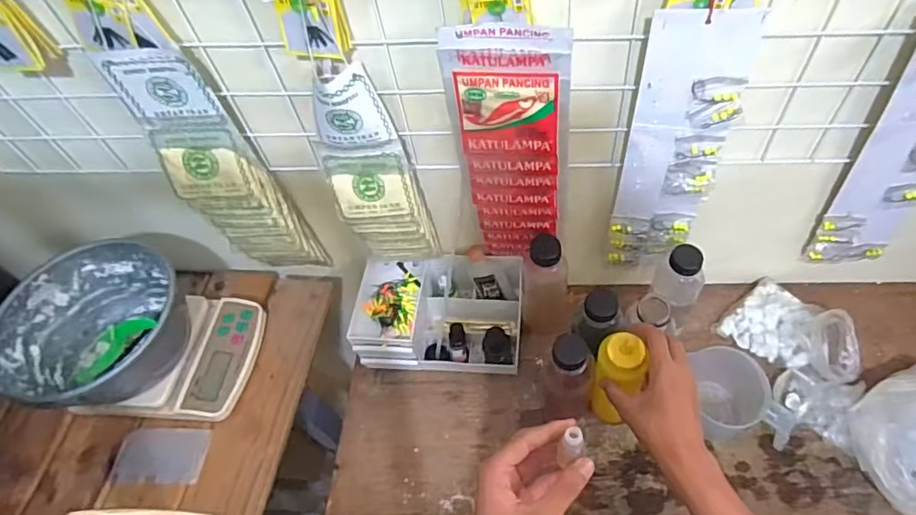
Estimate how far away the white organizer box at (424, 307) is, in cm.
79.1
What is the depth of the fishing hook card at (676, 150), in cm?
61.0
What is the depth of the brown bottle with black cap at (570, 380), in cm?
69.3
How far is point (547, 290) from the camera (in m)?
0.745
